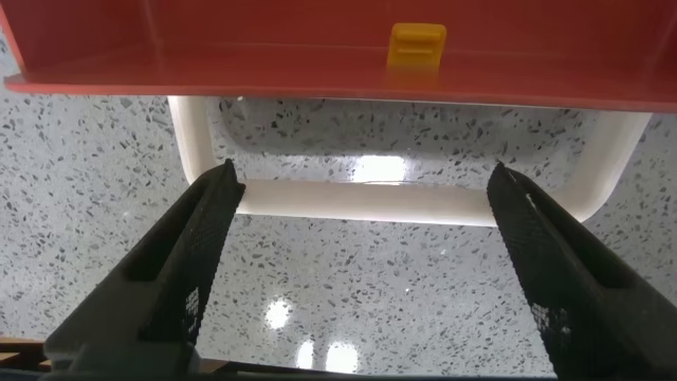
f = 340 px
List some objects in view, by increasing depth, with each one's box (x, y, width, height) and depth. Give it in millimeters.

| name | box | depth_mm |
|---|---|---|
| yellow plastic block | [387, 23, 59, 46] | 102 |
| red plastic basket | [0, 0, 677, 111] | 129 |

